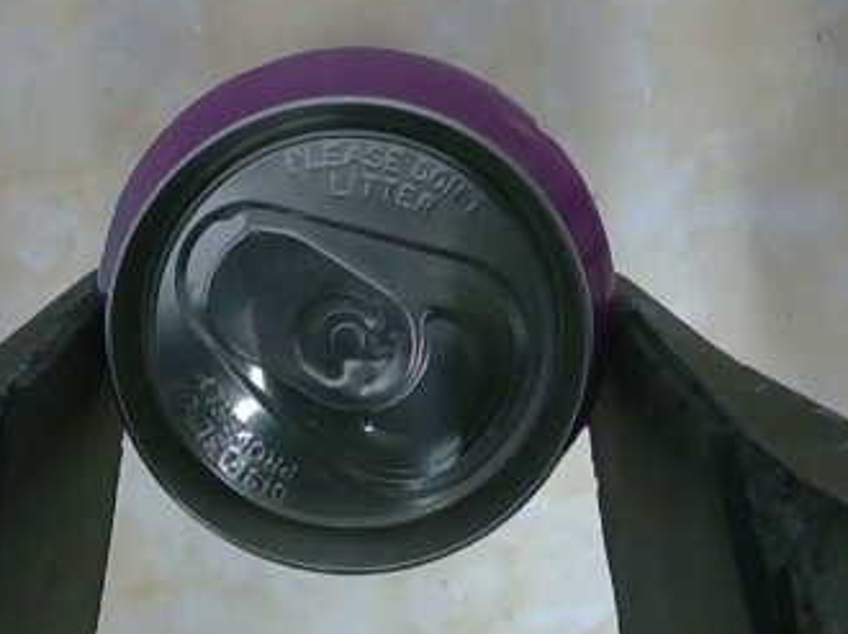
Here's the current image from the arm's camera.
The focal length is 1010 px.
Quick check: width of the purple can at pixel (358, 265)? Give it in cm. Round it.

I'd estimate 6 cm.

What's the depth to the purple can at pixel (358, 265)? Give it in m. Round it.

0.11 m from the camera.

